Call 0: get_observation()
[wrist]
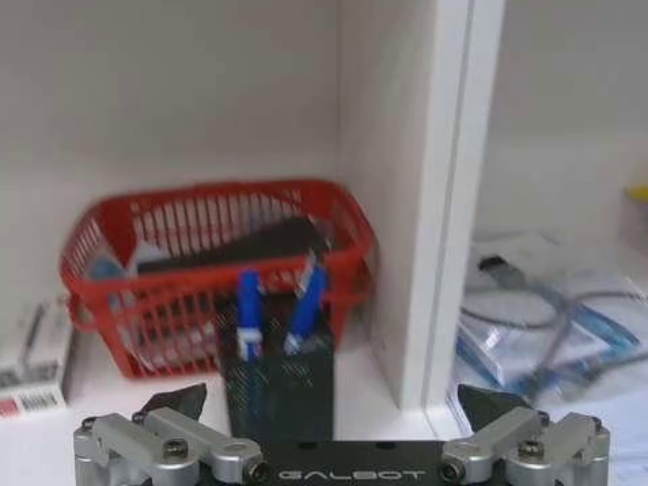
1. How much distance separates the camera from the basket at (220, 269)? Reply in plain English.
It's 39.5 centimetres away.
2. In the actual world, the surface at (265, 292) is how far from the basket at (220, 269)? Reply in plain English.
It comes to 4.0 centimetres.
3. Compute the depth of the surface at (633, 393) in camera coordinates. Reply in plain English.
The surface at (633, 393) sits about 42.6 centimetres away.
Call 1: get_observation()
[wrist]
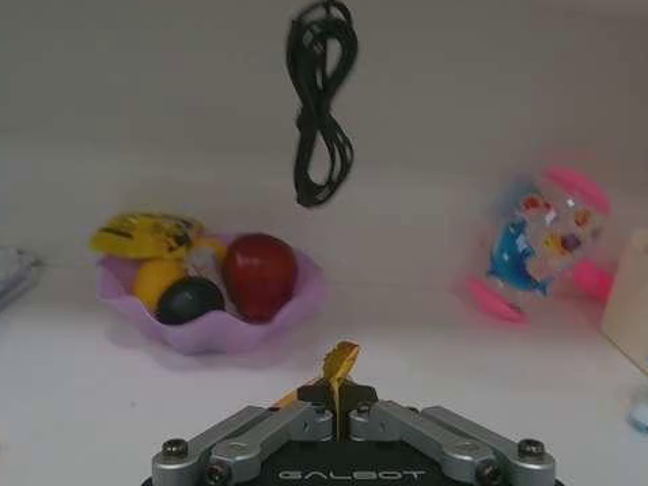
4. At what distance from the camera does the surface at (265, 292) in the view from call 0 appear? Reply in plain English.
It's about 38.2 centimetres away.
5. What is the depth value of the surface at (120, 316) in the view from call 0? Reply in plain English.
39.6 centimetres or so.
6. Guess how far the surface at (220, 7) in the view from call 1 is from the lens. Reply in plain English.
About 53.5 centimetres.
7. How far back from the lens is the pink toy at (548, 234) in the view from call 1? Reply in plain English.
The depth is 55.9 centimetres.
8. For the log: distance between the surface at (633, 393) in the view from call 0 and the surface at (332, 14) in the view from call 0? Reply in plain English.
About 42.0 centimetres, straight-line.
